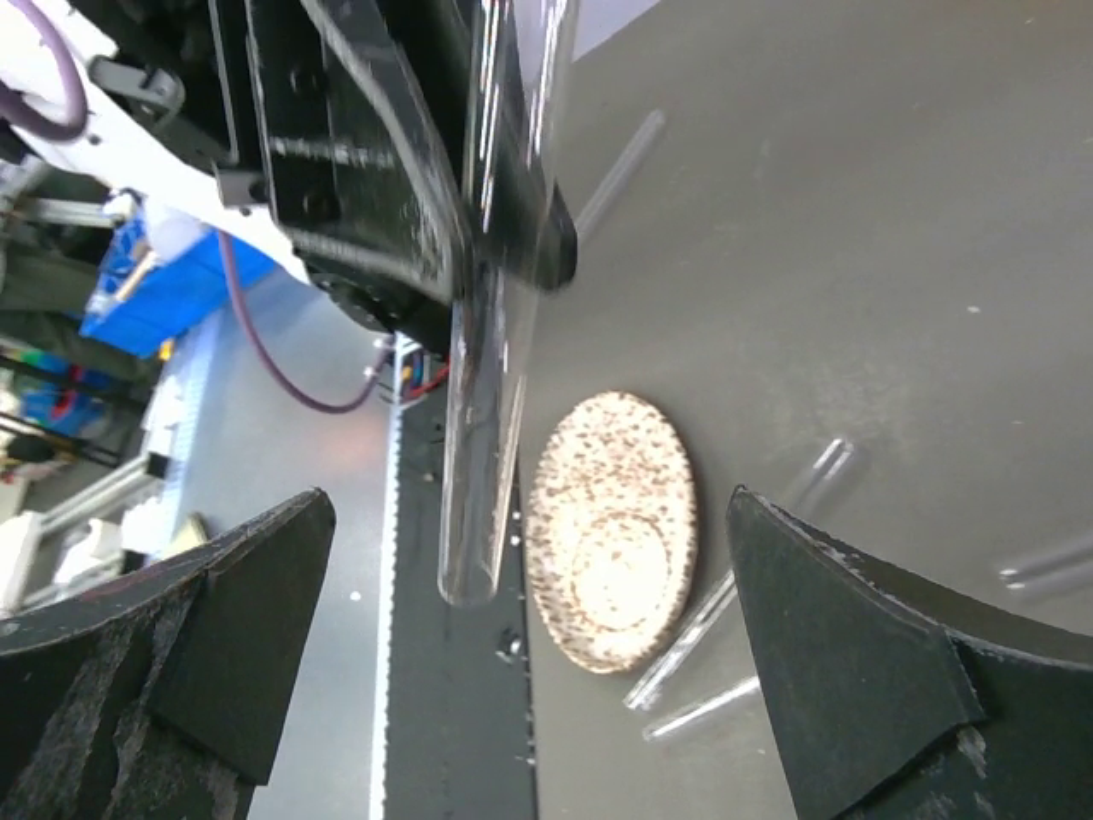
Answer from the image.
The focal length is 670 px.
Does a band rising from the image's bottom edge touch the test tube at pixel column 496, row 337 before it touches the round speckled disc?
no
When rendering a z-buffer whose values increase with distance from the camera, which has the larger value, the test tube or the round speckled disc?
the round speckled disc
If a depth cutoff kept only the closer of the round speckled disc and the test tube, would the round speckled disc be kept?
no
